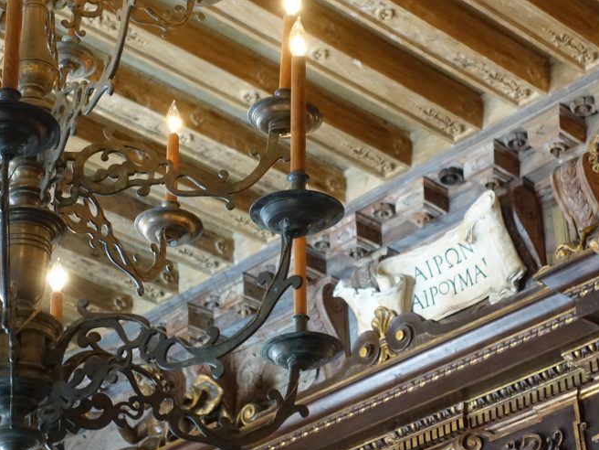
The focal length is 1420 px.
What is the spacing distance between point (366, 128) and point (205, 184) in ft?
7.33

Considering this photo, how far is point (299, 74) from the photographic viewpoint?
3.20 meters

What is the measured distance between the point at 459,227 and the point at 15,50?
3.01 metres

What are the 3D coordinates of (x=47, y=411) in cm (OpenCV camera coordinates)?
(-56, 42, 319)

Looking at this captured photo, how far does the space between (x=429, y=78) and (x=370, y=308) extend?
994 mm

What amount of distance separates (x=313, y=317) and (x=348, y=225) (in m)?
0.47

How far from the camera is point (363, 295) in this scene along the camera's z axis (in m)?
5.86

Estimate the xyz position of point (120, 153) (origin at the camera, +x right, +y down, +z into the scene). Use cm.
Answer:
(-44, -18, 349)

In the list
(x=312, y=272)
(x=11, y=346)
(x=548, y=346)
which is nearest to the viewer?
(x=11, y=346)

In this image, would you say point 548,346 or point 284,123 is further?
point 548,346

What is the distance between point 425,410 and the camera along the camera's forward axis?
17.8 feet

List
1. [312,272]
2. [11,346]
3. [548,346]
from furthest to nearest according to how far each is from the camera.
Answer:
[312,272] → [548,346] → [11,346]

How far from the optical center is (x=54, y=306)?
3.83m

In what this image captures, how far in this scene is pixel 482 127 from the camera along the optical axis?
18.1ft

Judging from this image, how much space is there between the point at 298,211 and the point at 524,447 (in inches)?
91.2

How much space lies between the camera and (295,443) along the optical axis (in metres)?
5.84

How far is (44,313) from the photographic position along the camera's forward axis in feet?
10.8

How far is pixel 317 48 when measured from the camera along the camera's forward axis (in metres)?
5.25

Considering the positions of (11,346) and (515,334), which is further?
(515,334)

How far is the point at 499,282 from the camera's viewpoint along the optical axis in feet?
17.6

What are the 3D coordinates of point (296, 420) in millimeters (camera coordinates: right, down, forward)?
(-13, 798, 5798)

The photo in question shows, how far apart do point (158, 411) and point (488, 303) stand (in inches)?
91.4

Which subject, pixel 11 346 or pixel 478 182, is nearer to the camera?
pixel 11 346
